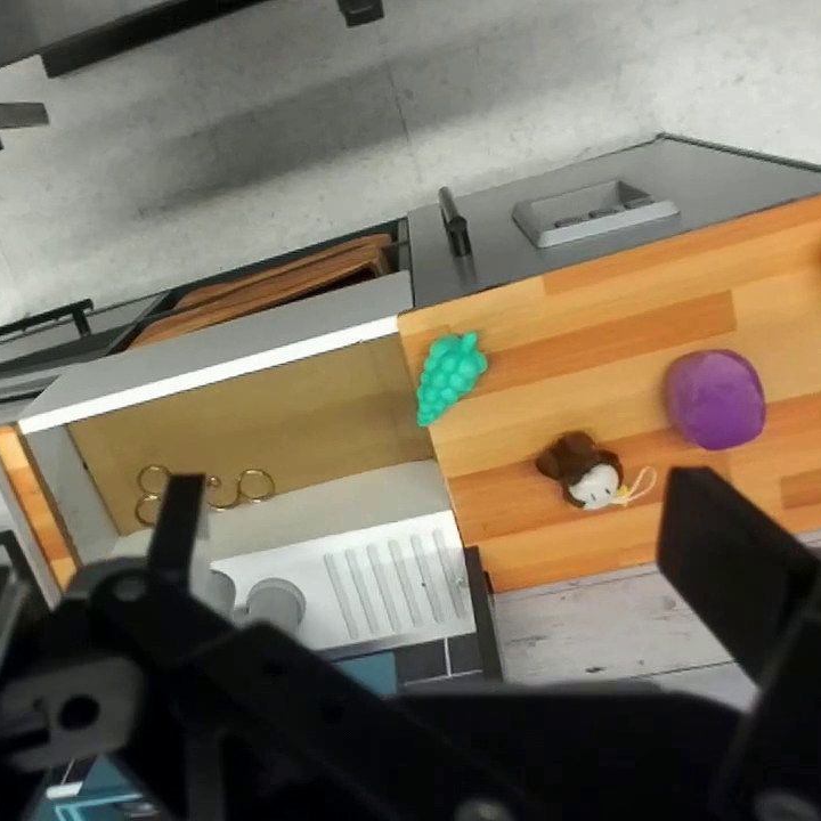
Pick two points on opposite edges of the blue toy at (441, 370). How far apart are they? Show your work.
Actual size ≈ 4.0 cm
Endpoints: (428, 355), (463, 397)
Size in pixels = sqrt((463 - 428)^2 + (397 - 355)^2) = 55 px
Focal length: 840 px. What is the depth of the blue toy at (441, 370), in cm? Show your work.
Distance from the camera = focal length * actual size / size in pixels = 840 * 4.0 / 55 = 61.1 cm
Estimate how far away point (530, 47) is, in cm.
106.1
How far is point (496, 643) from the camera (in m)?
0.611
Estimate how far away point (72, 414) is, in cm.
71.3
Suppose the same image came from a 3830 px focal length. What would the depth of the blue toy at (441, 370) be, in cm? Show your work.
Distance from the camera = focal length * actual size / size in pixels = 3830 * 4.0 / 55 = 278.5 cm
